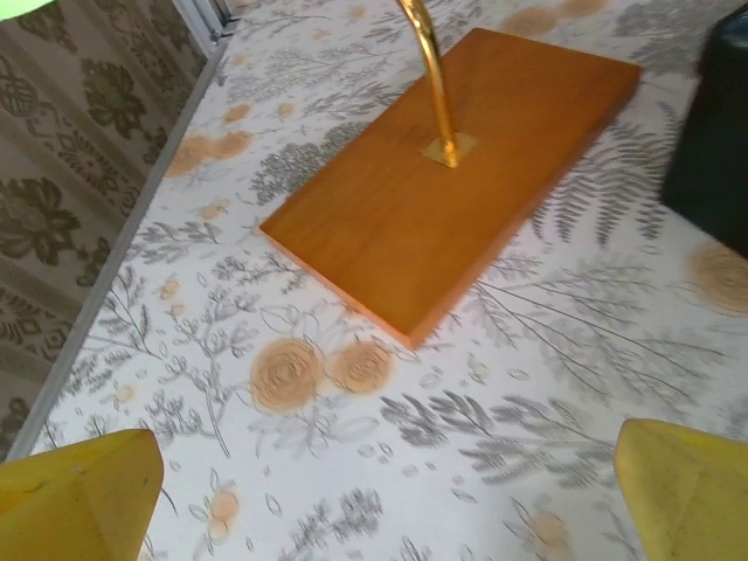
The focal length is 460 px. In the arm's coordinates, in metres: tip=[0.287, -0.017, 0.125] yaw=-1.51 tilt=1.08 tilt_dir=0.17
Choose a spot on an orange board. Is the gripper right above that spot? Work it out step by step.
Orange board: pixel (399, 230)
Where the gripper would land: (446, 521)
Error right in the picture ≈ -0.009 m
Error up in the picture ≈ 0.136 m
Picture right, in the arm's axes = (cos(yaw), sin(yaw)) = (cos(-1.51), sin(-1.51)) = (0.061, -0.998)
Picture up, in the arm's axes = (-sin(yaw), cos(yaw)) = (0.998, 0.061)
Move = error right · picture right + error up · picture up = -0.009 · (0.061, -0.998) + 0.136 · (0.998, 0.061) = (0.135, 0.017) m
Goal = tip + move = (0.287, -0.017) + (0.135, 0.017) = (0.422, 0.000) m
Length of the move = √(0.135² + 0.017²) = 0.136 m
Lined up (within 0.02 m)? 0.136 ≥ 0.02, so no
